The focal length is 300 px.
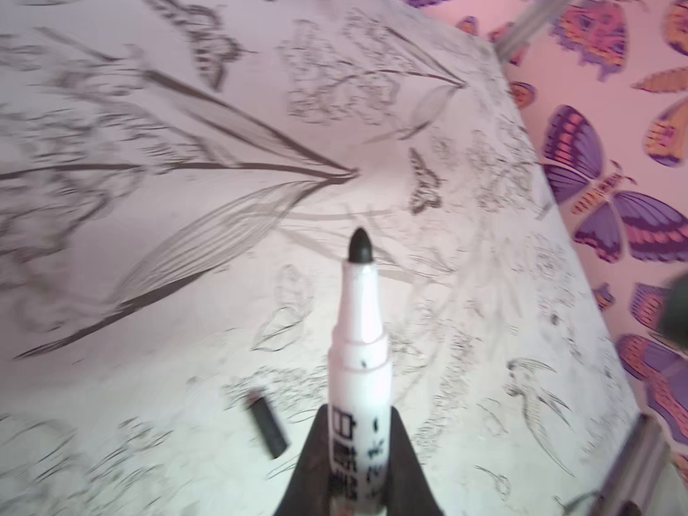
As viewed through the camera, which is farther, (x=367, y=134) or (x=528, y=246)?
(x=528, y=246)

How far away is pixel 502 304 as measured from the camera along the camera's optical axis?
38.9 centimetres

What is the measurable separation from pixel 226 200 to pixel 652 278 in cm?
68.7

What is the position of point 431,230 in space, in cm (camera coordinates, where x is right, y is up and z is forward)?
(10.4, 3.1, 35.5)

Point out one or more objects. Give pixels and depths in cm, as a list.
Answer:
- table [80,314]: 17.9 cm

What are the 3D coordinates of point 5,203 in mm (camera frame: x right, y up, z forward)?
(-187, 29, 176)

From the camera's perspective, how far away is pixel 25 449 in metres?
0.156

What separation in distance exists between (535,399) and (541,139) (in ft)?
1.621

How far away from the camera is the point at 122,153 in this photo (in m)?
0.212

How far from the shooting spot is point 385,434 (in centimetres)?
6.8

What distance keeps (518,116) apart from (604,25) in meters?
0.178

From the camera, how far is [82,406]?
0.558 feet

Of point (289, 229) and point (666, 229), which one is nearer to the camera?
point (289, 229)

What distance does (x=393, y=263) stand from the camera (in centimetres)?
31.0

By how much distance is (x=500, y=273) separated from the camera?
40.6 centimetres

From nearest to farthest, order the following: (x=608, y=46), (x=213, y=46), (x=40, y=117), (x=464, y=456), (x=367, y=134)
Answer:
(x=40, y=117) → (x=213, y=46) → (x=464, y=456) → (x=367, y=134) → (x=608, y=46)

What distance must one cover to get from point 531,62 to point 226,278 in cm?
72.3

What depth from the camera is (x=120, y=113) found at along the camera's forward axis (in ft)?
0.713
